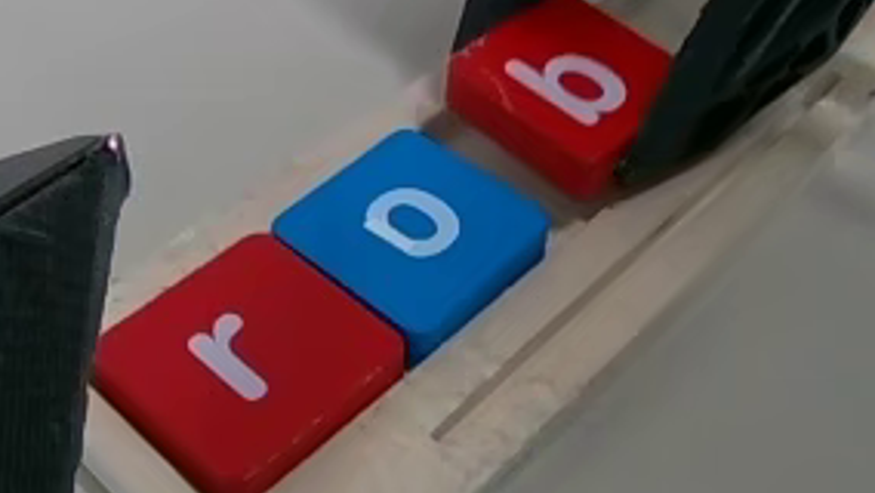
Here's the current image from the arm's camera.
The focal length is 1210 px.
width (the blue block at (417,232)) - 3.1 centimetres
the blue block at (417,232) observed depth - 18.0 centimetres
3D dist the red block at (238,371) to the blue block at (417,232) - 3.5 centimetres
